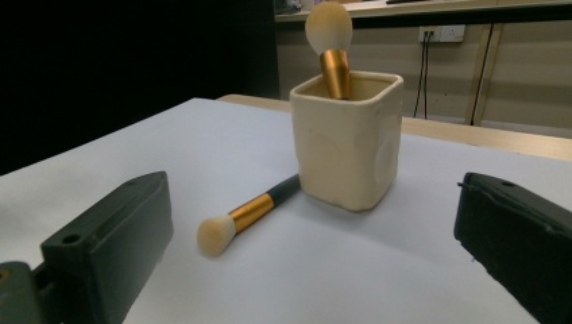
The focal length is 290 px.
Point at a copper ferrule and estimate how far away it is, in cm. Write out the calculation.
Position in the image: (335, 64)
Endpoints: (324, 77), (348, 73)
Span in the image = sqrt((348 - 324)**2 + (77 - 73)**2) = 24 px
True span ~ 2.2 cm
Depth = focal length * true span / span in the image = 290 * 2.2 / 24 = 26.6 cm
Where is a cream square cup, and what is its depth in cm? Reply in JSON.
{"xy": [346, 130], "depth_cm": 22.6}
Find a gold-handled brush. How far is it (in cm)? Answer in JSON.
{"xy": [219, 228], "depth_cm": 24.2}
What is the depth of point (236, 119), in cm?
51.4
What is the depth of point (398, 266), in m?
0.215
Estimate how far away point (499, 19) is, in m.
0.823
